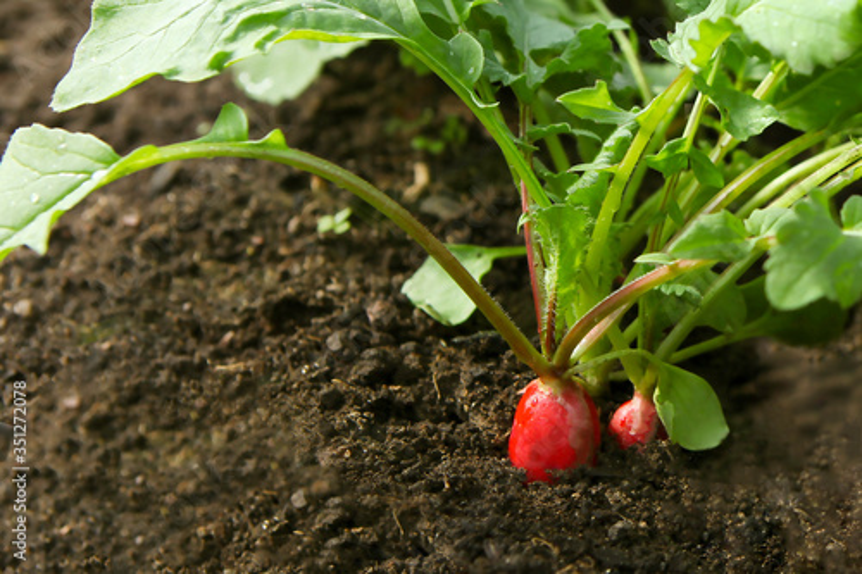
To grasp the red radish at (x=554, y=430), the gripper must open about 24 mm.
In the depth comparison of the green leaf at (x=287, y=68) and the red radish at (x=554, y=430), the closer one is the red radish.
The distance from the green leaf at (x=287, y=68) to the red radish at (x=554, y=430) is 188 mm.
